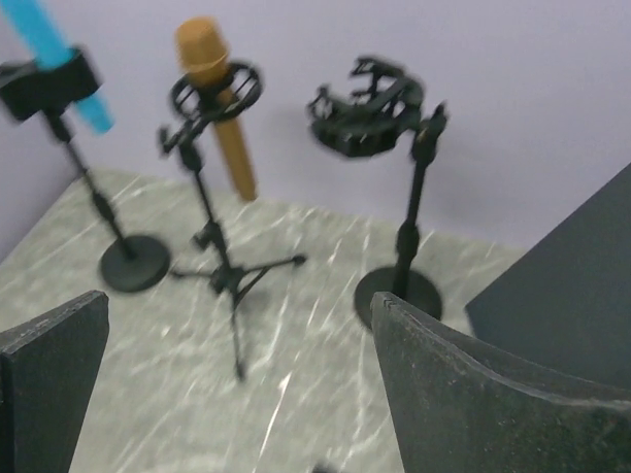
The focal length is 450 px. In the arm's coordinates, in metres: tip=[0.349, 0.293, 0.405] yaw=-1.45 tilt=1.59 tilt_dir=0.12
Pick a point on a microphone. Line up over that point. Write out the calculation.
Microphone: pixel (202, 48)
Where the gripper would land: below the picture
Gap right in the picture ~ -0.053 m
Gap up in the picture ~ 0.316 m
Picture right, in the arm's axes = (cos(yaw), sin(yaw)) = (cos(-1.45), sin(-1.45)) = (0.121, -0.993)
Picture up, in the arm's axes = (-sin(yaw), cos(yaw)) = (0.993, 0.121)
Move = gap right * picture right + gap up * picture up = -0.053 * (0.121, -0.993) + 0.316 * (0.993, 0.121) = (0.307, 0.091) m
New position = tip + move = (0.349, 0.293) + (0.307, 0.091) = (0.656, 0.384) m
Length of the move = sqrt(0.307**2 + 0.091**2) = 0.320 m
Lined up to begin with (within 0.02 m)? 0.320 >= 0.02, so no
